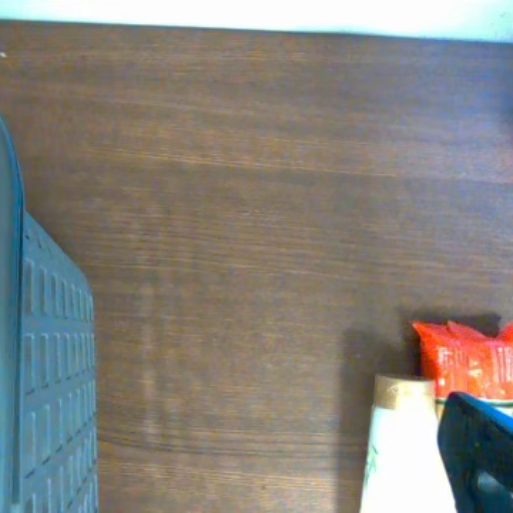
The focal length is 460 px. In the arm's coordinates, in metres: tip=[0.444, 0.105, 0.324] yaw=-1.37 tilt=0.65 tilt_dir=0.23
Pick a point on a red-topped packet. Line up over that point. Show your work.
Red-topped packet: pixel (472, 364)
Going straight down, the gripper lands at: (223, 365)
Gap right in the picture ≈ 0.206 m
Gap up in the picture ≈ 0.004 m
Picture right, in the arm's axes = (cos(yaw), sin(yaw)) = (cos(-1.37), sin(-1.37)) = (0.199, -0.980)
Picture up, in the arm's axes = (-sin(yaw), cos(yaw)) = (0.980, 0.199)
Move = gap right * picture right + gap up * picture up = 0.206 * (0.199, -0.980) + 0.004 * (0.980, 0.199) = (0.045, -0.201) m
Target = tip + move = (0.444, 0.105) + (0.045, -0.201) = (0.489, -0.096) m
Length of the move = sqrt(0.045^2 + (-0.201)^2) = 0.206 m
Lined up to begin with (within 0.02 m)? 0.206 >= 0.02, so no
